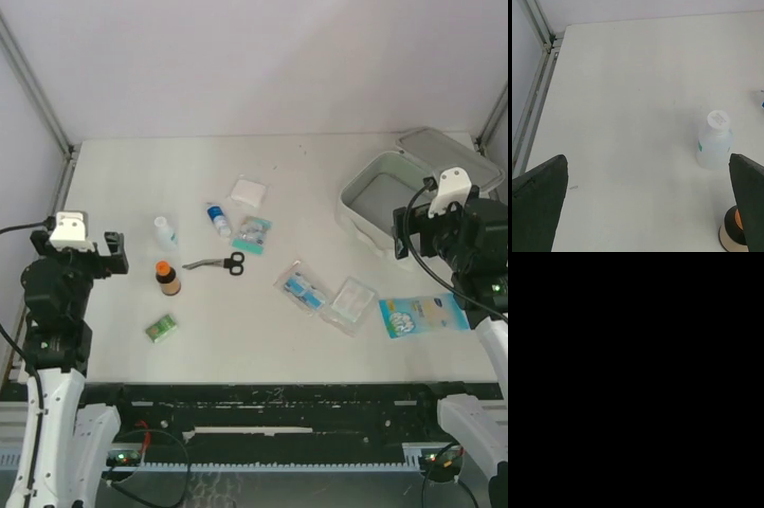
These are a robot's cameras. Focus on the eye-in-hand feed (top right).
In the depth comparison of point (689,106) and point (532,40), the closer one is point (689,106).
From the viewpoint of this photo, point (737,97) is 47.0 cm away.
Between point (640,202) and point (583,81), the greater distance from the camera belongs to point (583,81).
How much farther point (632,137) is than point (552,224) from the camera: 32.1 cm.
The Euclidean distance from point (737,97) to point (689,106) measures 8.6 cm.
The distance from point (583,81) to point (632,137) is 16.7 cm.
